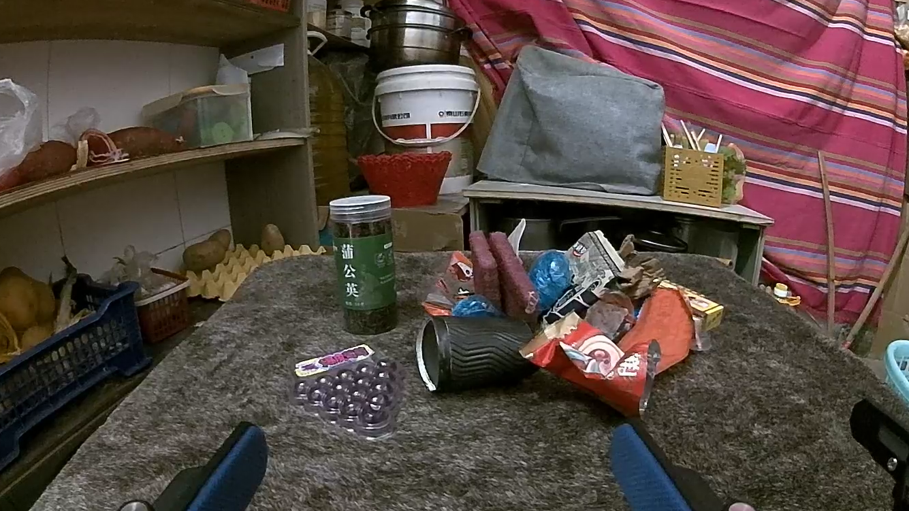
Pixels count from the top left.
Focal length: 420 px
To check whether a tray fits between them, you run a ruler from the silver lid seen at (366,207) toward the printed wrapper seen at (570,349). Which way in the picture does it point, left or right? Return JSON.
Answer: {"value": "right"}
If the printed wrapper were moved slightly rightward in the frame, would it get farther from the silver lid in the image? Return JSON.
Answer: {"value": "yes"}
